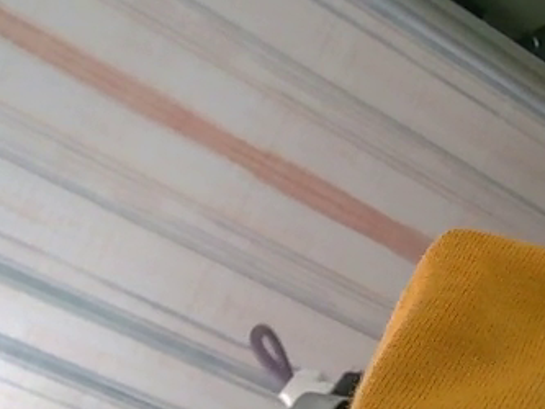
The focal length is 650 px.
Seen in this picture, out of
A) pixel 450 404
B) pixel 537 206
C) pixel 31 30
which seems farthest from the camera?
pixel 537 206

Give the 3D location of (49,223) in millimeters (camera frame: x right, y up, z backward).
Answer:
(-230, -22, -710)

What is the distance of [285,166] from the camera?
744 millimetres

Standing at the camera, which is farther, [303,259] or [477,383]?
[303,259]

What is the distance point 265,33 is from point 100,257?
0.305m

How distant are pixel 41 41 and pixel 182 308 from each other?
311mm

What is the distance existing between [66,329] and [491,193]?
51.5 centimetres

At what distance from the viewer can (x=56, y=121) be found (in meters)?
0.714

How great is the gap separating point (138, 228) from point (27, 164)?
12.7 cm

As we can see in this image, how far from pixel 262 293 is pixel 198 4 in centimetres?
32.3

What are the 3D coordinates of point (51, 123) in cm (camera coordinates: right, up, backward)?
(-22.6, 8.2, -71.3)

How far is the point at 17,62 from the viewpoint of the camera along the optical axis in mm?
709

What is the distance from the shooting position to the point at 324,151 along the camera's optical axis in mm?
750

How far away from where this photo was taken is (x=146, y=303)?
2.368ft

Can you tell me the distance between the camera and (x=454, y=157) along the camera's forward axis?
76.8cm

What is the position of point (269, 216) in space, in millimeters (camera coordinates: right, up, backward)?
(-2, -15, -741)

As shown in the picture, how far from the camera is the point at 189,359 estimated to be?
72.6cm

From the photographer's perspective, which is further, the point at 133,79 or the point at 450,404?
the point at 133,79

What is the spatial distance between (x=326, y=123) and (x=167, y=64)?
0.601 feet

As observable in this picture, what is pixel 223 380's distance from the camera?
2.397 ft

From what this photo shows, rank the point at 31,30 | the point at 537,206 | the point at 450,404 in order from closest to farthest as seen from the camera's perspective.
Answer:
the point at 450,404 → the point at 31,30 → the point at 537,206

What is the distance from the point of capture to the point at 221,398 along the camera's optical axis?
730mm
